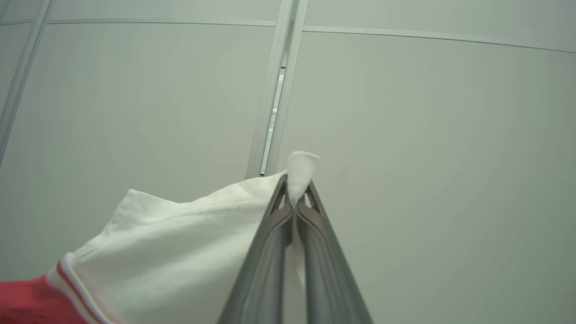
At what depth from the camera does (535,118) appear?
1.774 feet

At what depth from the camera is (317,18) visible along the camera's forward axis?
665 mm

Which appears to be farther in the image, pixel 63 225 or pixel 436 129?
pixel 63 225

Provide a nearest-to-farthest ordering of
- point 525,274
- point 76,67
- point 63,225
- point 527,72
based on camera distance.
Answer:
point 525,274
point 527,72
point 63,225
point 76,67

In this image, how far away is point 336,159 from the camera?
601mm

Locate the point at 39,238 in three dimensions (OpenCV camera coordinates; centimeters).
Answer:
(-80.1, 24.7, 67.7)

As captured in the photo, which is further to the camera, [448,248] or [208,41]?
[208,41]

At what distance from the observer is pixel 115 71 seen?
28.45 inches

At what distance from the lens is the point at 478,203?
21.06 inches

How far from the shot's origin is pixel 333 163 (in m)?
0.600

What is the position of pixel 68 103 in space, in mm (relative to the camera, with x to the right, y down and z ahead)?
(-743, -198, 727)

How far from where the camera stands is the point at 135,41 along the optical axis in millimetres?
731

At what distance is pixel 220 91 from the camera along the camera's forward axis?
0.668 meters

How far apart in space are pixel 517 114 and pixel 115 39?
1222 mm

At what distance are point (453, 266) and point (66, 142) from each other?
117.6 cm

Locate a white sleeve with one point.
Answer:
(186,253)

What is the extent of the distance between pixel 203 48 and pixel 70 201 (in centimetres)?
63.8

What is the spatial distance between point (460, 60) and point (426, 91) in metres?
0.128
